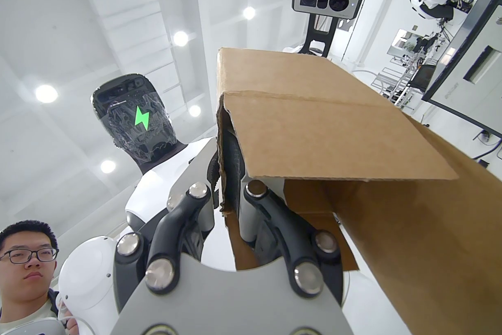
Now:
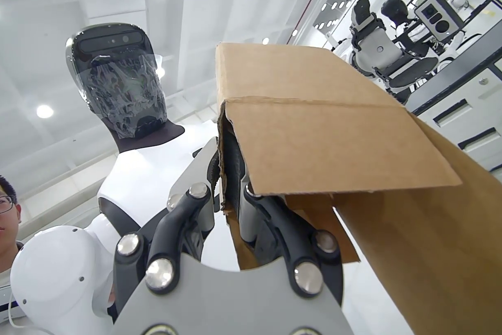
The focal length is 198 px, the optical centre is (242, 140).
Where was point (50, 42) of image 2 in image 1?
hidden
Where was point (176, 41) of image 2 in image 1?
[204, 79]
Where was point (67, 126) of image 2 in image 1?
[129, 174]
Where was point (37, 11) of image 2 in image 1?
[90, 85]
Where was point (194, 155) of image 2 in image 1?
[191, 161]
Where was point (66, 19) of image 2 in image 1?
hidden
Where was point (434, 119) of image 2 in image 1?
[466, 76]
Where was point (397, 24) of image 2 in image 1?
out of view
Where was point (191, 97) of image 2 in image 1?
hidden
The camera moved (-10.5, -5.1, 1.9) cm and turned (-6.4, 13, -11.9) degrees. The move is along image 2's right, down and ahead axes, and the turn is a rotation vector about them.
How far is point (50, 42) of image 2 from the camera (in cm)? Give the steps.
Match in image 1: hidden, so can't triangulate
Depth ≈ 247.5 cm
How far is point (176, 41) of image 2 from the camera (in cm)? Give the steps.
Match in image 1: (204, 79)
Lens distortion: small
Without the rotation = (204, 79) rotated by (6.4, -13, 11.9) degrees = (170, 36)
Parallax in x = 170 − 176 = -6 px, too small to triangulate
Depth ≈ 385.9 cm
